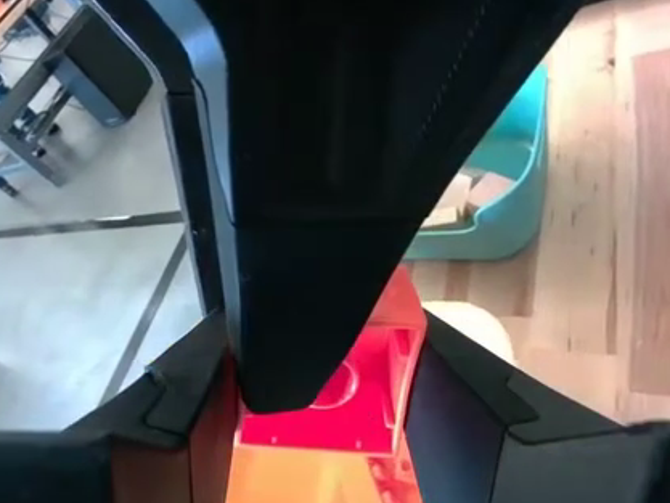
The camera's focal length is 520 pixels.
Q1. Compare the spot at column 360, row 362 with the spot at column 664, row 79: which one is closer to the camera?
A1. The spot at column 360, row 362.

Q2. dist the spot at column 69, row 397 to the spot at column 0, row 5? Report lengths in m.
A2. 2.33 metres.

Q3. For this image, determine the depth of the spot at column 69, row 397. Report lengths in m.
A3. 1.84 metres.

